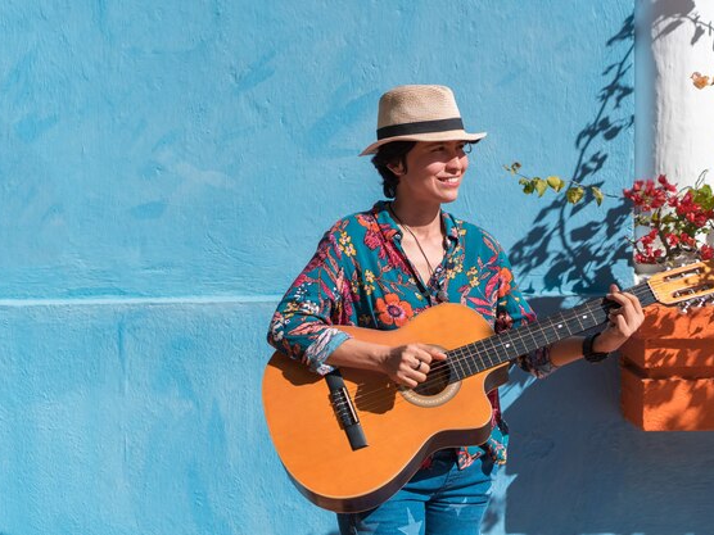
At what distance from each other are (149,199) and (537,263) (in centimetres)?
144

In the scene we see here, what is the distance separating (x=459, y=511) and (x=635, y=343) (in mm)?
1047

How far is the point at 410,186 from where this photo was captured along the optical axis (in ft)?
9.22

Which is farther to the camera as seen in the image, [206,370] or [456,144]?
[206,370]

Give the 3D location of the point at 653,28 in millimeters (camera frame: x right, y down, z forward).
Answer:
(1049, -847, 3592)

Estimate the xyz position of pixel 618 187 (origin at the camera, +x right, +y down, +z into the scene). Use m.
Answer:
(0.94, -0.29, 3.66)

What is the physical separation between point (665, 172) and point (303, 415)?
1.74m

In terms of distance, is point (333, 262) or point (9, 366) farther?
point (9, 366)

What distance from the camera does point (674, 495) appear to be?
12.0 ft

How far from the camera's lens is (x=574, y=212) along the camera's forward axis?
368cm

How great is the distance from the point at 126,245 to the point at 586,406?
1.78 meters

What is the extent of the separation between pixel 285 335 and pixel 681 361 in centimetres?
144

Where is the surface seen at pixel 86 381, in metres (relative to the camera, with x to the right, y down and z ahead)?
(-0.98, 0.42, 3.71)

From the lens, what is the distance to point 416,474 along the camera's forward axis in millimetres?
2707

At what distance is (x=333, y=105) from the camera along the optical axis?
369cm

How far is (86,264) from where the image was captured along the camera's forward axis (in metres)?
3.76

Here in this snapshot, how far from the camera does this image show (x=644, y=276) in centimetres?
378

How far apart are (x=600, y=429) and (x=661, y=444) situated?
0.23m

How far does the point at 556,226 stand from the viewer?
368 cm

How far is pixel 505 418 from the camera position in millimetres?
3682

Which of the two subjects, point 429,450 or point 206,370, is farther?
point 206,370
